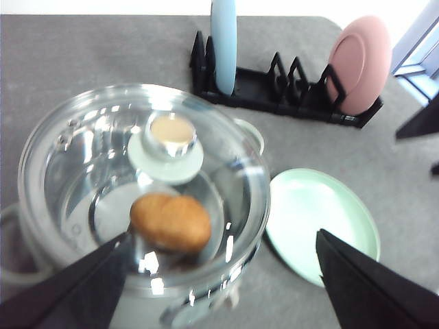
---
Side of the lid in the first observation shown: left.
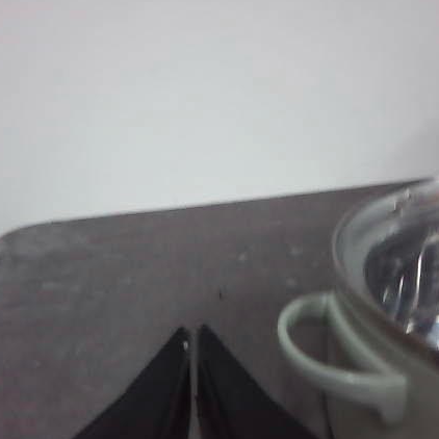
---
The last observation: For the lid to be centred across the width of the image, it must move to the left.
